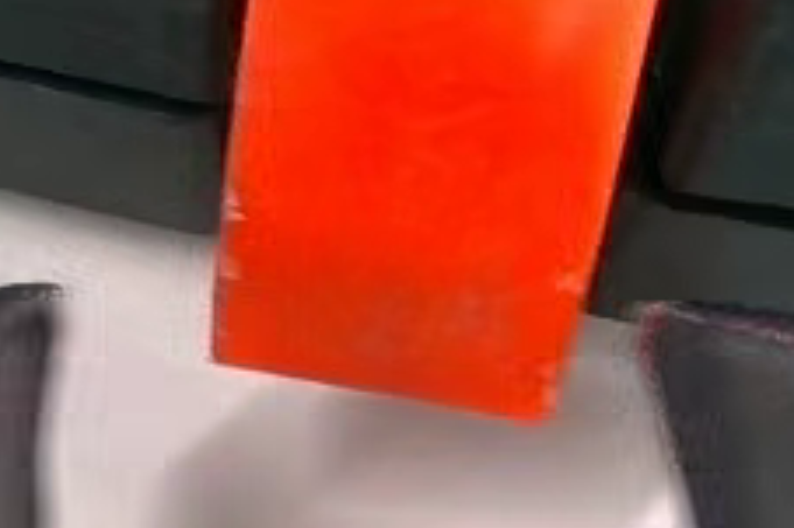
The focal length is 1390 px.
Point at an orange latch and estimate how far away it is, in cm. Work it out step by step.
Position in the image: (435, 99)
Endpoints: (234, 132), (610, 192)
Size in the image = sqrt((610 - 234)**2 + (192 - 132)**2) = 381 px
Actual size ~ 2.7 cm
Distance = focal length * actual size / size in the image = 1390 * 2.7 / 381 = 9.9 cm
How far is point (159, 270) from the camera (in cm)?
14.0
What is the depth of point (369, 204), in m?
0.10
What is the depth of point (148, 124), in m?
0.12
